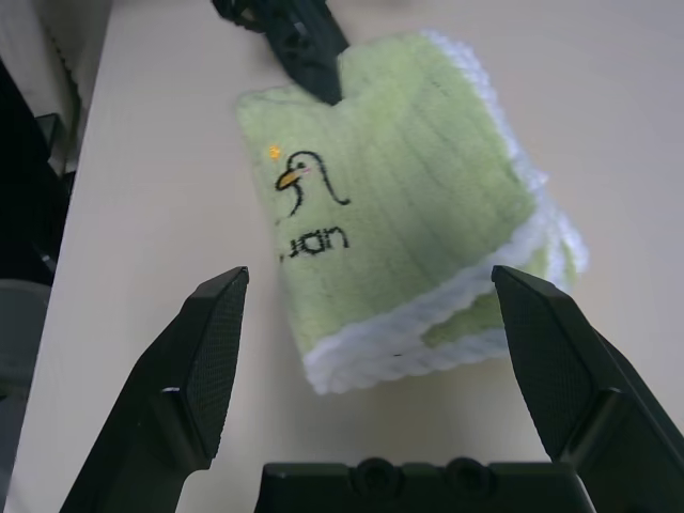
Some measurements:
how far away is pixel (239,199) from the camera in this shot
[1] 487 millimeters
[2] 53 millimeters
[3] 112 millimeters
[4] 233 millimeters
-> [4]
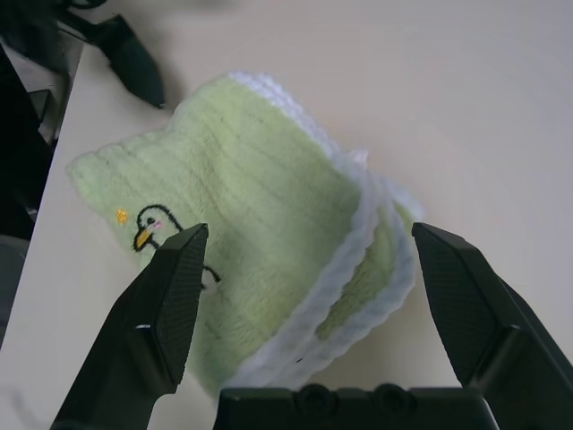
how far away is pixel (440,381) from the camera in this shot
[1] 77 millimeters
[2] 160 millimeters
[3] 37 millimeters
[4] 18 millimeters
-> [2]
